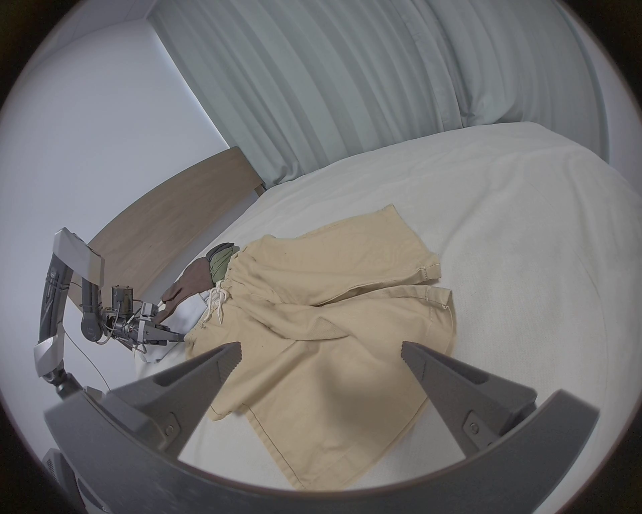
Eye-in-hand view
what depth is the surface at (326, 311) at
17.6 cm
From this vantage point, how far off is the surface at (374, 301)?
16.0 cm
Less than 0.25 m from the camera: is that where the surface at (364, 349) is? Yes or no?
yes
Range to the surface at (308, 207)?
58.3 cm
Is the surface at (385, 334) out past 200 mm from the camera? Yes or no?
no
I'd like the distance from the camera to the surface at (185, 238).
87.4 cm
